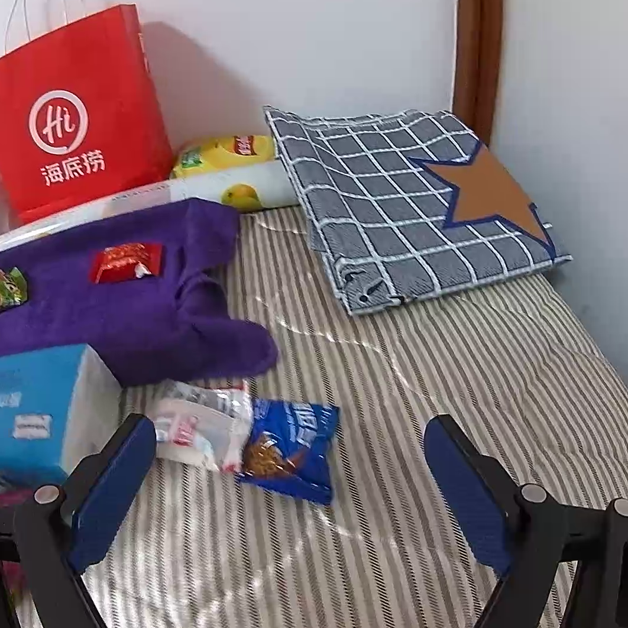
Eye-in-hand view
Q: In the image, should the checked grey cushion at (390, 239) move up or down to reach the blue chocolate chip cookie packet at (285, 450)?
A: Down
Q: Which is true of the blue tissue pack at (9, 421) compared with the red bag at (68, 106): it is farther from the camera, or it is closer to the camera?
A: Closer
Q: Looking at the blue chocolate chip cookie packet at (285, 450), would the red bag at (68, 106) have to come closer to the camera or go farther from it to end up there?
A: Closer
